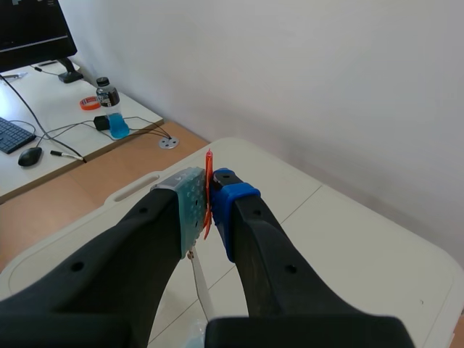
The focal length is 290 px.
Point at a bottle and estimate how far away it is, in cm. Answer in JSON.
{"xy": [106, 93], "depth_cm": 96.1}
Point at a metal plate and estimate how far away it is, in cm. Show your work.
Location: (167, 143)
Edges: (159, 143), (178, 143)
Span in the image = 178 - 159 = 19 px
Real span: about 7.4 cm
Distance from the camera = focal length * real span / span in the image = 290 * 7.4 / 19 = 112.9 cm
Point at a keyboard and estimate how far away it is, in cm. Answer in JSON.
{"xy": [15, 137], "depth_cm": 106.7}
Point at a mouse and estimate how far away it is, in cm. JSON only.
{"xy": [30, 157], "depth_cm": 96.7}
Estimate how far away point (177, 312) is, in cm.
40.6
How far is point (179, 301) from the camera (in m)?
0.418
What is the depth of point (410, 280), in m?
0.436
